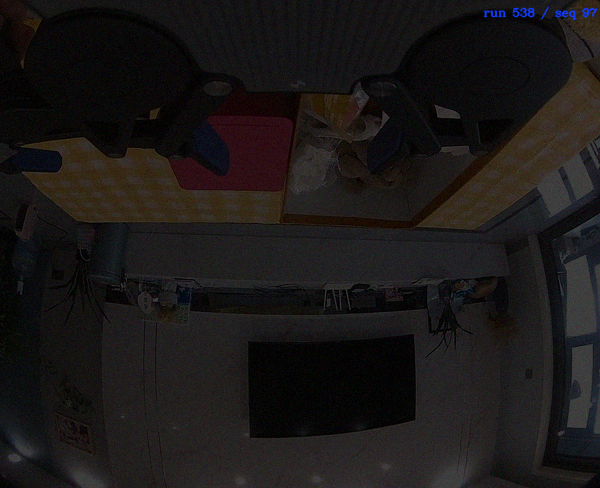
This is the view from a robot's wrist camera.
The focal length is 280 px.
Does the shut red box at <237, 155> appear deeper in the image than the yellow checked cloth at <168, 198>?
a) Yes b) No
b
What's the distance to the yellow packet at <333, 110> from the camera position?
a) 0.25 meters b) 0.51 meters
a
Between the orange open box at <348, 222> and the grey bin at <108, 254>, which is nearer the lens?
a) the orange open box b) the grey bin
a
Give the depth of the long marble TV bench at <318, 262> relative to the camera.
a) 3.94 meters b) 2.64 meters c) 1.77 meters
c
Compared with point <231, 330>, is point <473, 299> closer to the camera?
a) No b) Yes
a
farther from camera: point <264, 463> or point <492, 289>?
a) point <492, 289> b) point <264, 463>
a
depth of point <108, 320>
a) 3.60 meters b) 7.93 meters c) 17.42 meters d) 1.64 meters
d
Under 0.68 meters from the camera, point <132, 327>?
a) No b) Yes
a
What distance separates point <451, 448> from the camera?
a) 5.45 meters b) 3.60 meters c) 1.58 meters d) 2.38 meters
c
